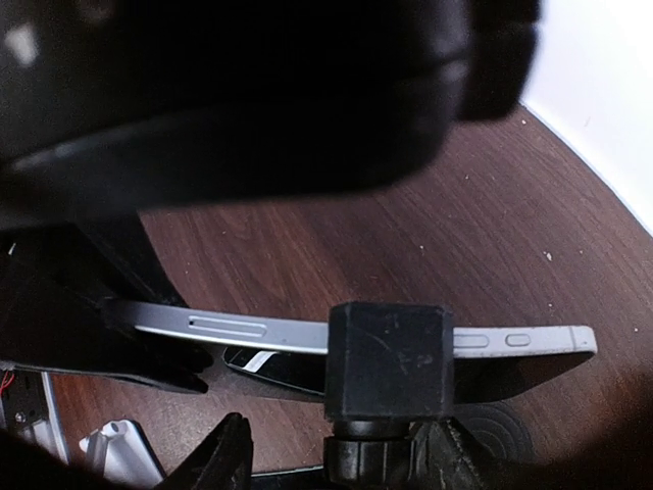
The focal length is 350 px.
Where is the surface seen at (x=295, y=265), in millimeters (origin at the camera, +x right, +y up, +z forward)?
(-33, -22, 322)

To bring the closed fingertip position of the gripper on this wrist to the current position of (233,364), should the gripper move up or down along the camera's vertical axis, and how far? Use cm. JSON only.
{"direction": "up", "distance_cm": 2.3}

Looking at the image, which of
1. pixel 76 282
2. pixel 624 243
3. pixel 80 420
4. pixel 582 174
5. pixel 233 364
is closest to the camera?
pixel 76 282

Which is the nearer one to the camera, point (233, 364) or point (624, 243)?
point (233, 364)

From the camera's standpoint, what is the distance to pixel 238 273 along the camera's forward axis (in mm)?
320

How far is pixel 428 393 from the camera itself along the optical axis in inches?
2.37

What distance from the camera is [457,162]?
379 millimetres

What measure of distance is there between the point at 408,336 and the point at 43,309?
2.81 inches

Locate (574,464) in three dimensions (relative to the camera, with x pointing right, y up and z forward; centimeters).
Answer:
(21.9, -20.0, 21.2)

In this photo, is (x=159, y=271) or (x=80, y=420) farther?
(x=80, y=420)

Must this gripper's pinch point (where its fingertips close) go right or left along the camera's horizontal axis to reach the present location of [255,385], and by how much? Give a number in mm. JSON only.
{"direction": "left", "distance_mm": 25}

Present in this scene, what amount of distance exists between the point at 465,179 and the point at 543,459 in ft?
0.985

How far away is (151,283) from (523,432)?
0.954 ft

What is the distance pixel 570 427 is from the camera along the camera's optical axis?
0.230 meters

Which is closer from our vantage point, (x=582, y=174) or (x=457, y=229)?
(x=457, y=229)

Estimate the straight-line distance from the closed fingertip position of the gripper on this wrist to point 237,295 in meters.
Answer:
0.234

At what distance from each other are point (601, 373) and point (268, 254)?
0.353m

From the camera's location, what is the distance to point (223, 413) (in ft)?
0.841

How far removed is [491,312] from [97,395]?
0.383 metres

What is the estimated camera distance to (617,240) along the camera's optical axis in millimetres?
320

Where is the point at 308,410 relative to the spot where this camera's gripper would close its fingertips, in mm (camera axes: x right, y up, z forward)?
(-20, -82, 165)

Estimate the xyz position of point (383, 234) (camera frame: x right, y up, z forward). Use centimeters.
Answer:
(5.1, 0.8, 33.5)

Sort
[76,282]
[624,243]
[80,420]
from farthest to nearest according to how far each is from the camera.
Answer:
[624,243] > [80,420] > [76,282]

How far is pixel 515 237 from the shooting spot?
328 millimetres

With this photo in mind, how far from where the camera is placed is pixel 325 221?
0.345 m

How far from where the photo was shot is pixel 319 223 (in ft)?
1.130

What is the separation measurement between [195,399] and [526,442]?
0.934 feet
